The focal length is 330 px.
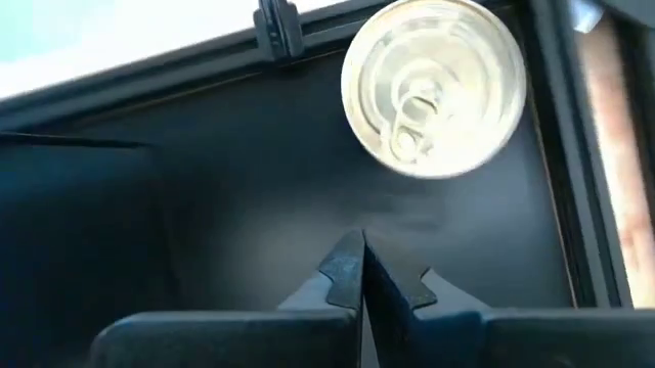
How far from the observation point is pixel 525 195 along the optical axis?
21.1 centimetres

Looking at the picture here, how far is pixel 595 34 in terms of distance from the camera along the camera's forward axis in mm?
198

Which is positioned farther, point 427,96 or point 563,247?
point 563,247

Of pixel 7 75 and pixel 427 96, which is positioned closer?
pixel 427 96

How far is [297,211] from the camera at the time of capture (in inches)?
8.63

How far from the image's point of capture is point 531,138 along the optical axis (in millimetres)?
208

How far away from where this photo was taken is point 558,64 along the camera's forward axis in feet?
0.653

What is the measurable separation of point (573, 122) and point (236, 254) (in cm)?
22.7

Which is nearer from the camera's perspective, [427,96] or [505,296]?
[427,96]

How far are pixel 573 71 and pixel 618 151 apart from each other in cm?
5.7

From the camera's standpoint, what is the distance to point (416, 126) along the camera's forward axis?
6.80 inches

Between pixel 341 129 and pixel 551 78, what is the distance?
13.1cm

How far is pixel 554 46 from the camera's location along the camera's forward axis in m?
0.198

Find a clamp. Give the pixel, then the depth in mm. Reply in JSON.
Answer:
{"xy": [273, 31], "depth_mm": 195}

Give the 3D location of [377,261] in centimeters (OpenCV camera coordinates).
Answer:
(1.1, 1.9, 8.1)

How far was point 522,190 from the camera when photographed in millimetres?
211

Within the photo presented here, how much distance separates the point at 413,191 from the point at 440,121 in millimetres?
57

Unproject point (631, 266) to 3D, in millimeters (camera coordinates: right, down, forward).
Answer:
(184, 50, 203)
